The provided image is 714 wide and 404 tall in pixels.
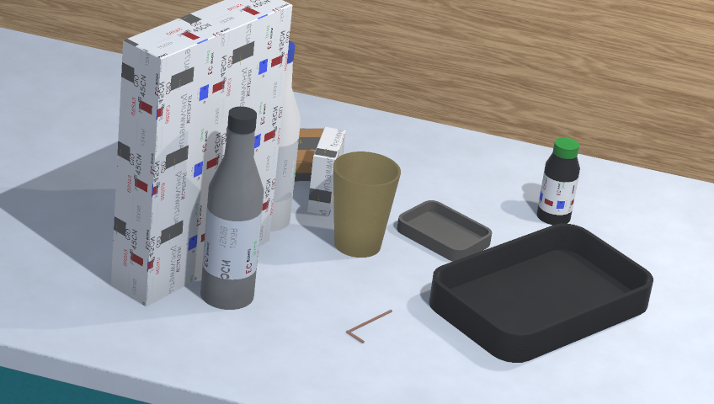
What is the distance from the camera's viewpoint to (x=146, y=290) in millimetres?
2154

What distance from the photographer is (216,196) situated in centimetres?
211.0

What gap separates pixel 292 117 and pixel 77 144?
335mm

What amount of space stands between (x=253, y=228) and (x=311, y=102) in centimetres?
50.8

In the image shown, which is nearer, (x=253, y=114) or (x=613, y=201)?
(x=253, y=114)

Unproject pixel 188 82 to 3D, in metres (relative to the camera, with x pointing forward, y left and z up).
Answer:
(2.060, 0.176, 0.124)

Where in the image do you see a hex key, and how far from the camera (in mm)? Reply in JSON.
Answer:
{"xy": [364, 323], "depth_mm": 2176}

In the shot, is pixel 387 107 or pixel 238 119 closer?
pixel 238 119

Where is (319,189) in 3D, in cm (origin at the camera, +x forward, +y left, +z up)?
(235.1, 4.5, 1.5)

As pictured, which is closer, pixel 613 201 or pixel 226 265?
pixel 226 265

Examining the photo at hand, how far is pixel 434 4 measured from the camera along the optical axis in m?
2.78

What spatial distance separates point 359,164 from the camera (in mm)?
2301

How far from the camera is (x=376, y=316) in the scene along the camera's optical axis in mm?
2189

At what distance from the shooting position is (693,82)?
2735 millimetres

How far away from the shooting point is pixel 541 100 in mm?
2808

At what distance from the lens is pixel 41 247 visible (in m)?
2.24

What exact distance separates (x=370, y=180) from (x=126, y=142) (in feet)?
1.13

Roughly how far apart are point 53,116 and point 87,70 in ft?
0.45

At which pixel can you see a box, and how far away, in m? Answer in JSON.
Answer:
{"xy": [190, 134], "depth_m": 2.100}
